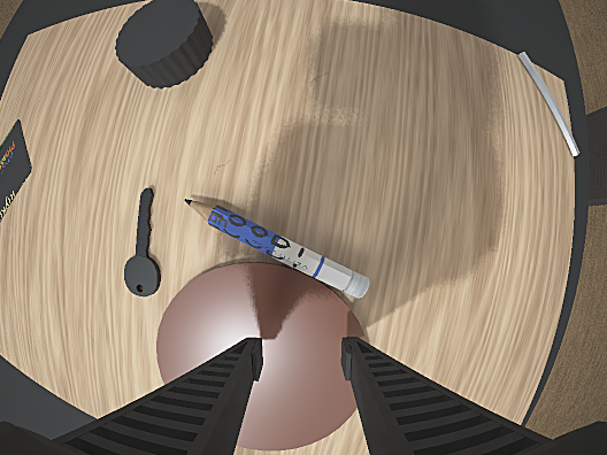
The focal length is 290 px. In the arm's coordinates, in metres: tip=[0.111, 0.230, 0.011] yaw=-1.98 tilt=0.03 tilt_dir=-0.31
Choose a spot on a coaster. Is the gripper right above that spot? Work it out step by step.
Coaster: pixel (292, 347)
Spot straight below the gripper: (302, 339)
Gap right in the image ≈ -0.005 m
Gap up in the image ≈ -0.004 m
Image right, in the arm's axes = (cos(yaw), sin(yaw)) = (cos(-1.98), sin(-1.98)) = (-0.398, -0.917)
Image up, in the arm's axes = (-sin(yaw), cos(yaw)) = (0.917, -0.398)
Move = gap right × image right + gap up × image up = -0.005 × (-0.398, -0.917) + (-0.004) × (0.917, -0.398) = (-0.002, 0.006) m
Target = tip + move = (0.111, 0.230) + (-0.002, 0.006) = (0.109, 0.236) m
Length of the move = √((-0.002)² + 0.006²) = 0.006 m
Lined up (within 0.02 m)? 0.006 < 0.02, so yes
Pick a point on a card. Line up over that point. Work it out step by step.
Card: pixel (2, 179)
Spot straight below the gripper: (302, 339)
Gap right in the image ≈ -0.217 m
Gap up in the image ≈ 0.085 m
Image right, in the arm's axes = (cos(yaw), sin(yaw)) = (cos(-1.98), sin(-1.98)) = (-0.398, -0.917)
Image up, in the arm's axes = (-sin(yaw), cos(yaw)) = (0.917, -0.398)
Move = gap right × image right + gap up × image up = -0.217 × (-0.398, -0.917) + 0.085 × (0.917, -0.398) = (0.164, 0.165) m
Target = tip + move = (0.111, 0.230) + (0.164, 0.165) = (0.275, 0.395) m
Length of the move = √(0.164² + 0.165²) = 0.233 m
Lined up to begin with (within 0.02 m)? 0.233 ≥ 0.02, so no
